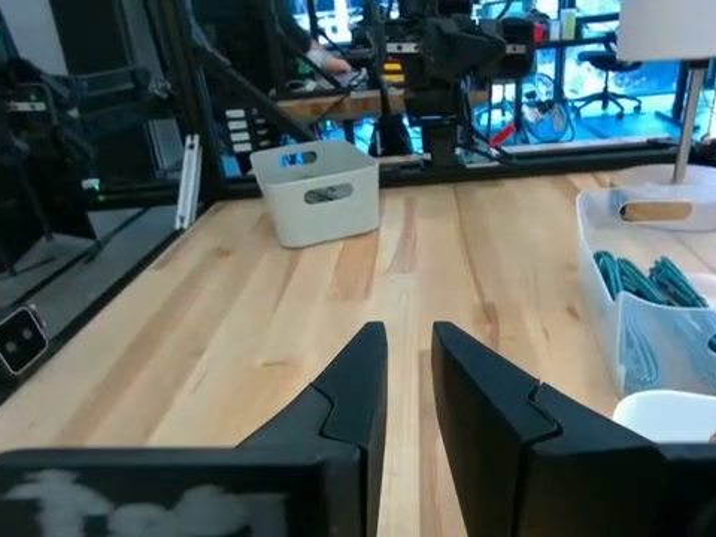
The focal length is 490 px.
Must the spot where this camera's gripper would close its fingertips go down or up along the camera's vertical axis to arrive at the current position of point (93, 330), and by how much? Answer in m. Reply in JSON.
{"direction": "down", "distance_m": 0.040}

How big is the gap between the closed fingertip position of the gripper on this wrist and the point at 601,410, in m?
0.243

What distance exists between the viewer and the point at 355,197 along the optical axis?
56.7cm

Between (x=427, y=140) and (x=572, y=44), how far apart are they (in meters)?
4.392

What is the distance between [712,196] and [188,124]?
0.688 meters

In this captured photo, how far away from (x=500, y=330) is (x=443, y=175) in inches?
15.25

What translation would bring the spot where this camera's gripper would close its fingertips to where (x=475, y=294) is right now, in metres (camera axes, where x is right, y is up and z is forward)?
(0.092, -0.005, 0.330)

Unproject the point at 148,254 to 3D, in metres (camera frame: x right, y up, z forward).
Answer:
(-0.261, 0.018, 0.614)

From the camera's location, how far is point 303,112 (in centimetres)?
174.0

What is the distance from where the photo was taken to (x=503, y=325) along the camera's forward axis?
1.281 feet

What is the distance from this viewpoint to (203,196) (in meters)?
0.778

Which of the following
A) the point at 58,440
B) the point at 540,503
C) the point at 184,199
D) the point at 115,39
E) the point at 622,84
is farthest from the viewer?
the point at 622,84

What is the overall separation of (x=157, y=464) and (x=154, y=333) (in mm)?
450

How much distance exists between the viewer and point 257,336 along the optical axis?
0.422 metres

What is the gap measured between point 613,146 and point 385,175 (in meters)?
0.350

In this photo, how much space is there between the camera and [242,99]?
29.06 inches

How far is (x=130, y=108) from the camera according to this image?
83.8cm

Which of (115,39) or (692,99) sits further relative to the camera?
(115,39)

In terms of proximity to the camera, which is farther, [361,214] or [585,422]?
[361,214]

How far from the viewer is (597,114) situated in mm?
4253

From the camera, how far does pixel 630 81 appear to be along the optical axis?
421.7cm

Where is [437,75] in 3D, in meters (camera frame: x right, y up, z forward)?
(0.089, 0.215, 0.537)

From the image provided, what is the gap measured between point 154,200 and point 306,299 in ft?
1.519

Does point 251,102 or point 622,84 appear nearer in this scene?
point 251,102

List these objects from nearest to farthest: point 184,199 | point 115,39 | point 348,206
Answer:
point 348,206
point 184,199
point 115,39

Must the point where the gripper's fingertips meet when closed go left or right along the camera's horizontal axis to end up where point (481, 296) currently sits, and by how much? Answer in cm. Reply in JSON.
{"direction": "right", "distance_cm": 9.7}

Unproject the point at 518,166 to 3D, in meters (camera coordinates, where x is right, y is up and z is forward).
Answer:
(0.237, 0.151, 0.710)
